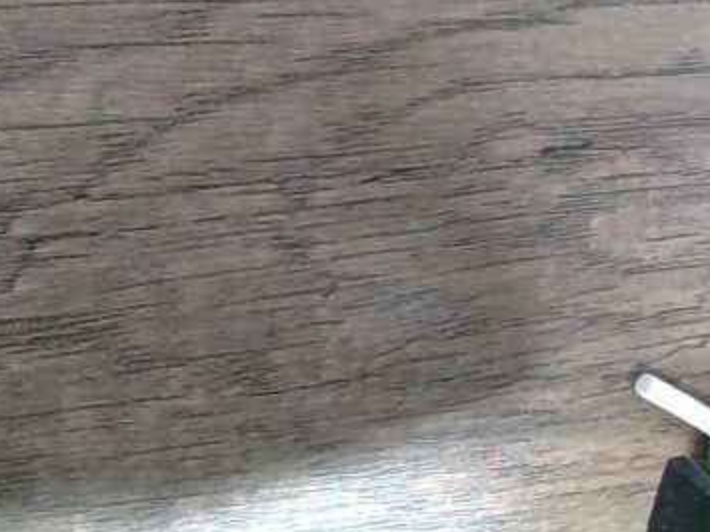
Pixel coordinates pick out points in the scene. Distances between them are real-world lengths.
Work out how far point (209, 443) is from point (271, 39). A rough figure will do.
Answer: 2in
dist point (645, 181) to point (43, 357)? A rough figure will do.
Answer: 3in
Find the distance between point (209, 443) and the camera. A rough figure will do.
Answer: 4in
